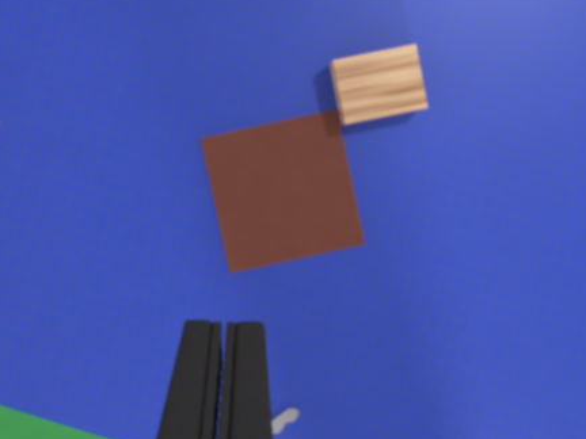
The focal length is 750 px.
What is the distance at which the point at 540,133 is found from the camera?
423 millimetres

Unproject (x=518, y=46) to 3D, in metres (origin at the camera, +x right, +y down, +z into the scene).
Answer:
(0.126, -0.096, 0.416)

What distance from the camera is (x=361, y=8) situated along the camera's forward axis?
0.41m

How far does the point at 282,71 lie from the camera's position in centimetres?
41.3

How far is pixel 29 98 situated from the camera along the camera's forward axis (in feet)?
1.34

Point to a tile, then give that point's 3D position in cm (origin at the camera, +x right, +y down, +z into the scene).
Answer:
(282, 191), at (-0.6, -1.6, 41.9)

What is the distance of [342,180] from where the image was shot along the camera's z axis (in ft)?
1.38

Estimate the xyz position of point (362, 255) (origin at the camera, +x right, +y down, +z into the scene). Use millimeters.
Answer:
(39, 20, 427)

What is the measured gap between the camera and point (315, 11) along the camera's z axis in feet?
1.34

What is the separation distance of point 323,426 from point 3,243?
0.21 metres

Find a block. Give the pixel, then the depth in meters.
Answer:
(379,84), 0.395 meters

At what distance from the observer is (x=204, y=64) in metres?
0.41

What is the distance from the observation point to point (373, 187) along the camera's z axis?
0.42 m
